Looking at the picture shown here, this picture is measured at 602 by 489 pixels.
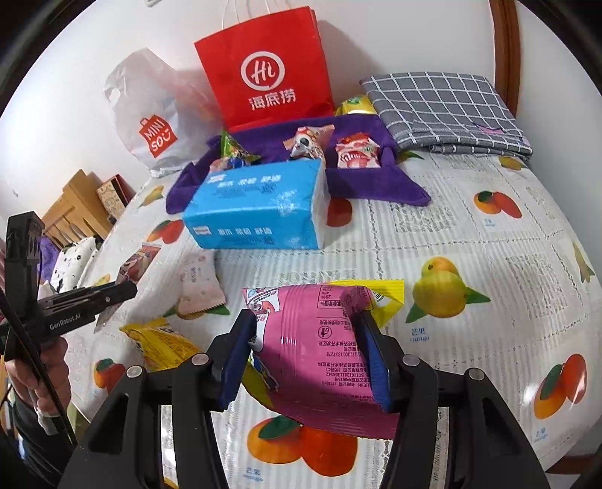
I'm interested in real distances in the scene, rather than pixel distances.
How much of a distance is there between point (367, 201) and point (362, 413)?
0.233 meters

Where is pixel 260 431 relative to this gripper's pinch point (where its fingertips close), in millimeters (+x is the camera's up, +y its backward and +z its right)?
(-98, -10, -35)

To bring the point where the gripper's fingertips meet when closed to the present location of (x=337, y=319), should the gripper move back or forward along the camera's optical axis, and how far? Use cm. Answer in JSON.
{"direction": "back", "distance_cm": 3.5}

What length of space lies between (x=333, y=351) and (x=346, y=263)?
0.139 metres

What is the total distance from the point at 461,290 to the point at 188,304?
0.875ft

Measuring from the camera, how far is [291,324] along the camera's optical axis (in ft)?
0.318

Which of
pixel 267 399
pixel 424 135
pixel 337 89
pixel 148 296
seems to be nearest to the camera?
pixel 267 399

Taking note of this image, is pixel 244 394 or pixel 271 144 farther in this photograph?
pixel 271 144

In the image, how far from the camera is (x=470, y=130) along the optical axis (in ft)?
0.956

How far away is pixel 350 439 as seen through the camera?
0.125 m

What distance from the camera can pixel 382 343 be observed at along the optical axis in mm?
86

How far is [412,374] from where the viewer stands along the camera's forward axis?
0.067 m

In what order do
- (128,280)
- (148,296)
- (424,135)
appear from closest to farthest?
(128,280)
(148,296)
(424,135)

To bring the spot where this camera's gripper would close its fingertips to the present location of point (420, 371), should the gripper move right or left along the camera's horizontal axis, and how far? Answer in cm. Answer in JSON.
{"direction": "right", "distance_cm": 4.0}

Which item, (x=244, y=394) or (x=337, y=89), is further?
(x=337, y=89)

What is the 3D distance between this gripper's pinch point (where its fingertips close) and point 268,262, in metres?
0.122

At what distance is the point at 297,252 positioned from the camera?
241 mm

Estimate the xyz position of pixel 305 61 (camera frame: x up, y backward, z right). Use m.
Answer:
(0.348, -0.307, 0.000)

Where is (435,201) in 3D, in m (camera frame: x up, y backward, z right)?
(0.067, -0.247, 0.159)

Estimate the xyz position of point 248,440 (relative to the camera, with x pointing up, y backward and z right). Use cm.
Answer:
(-14.4, -13.5, -4.4)

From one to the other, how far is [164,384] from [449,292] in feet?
0.700

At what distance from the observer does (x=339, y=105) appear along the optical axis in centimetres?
46.3

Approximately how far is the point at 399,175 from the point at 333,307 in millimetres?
208

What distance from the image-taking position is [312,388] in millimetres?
87

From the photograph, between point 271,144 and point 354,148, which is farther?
point 271,144

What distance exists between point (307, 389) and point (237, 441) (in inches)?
4.54

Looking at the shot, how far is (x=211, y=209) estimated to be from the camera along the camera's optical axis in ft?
0.740
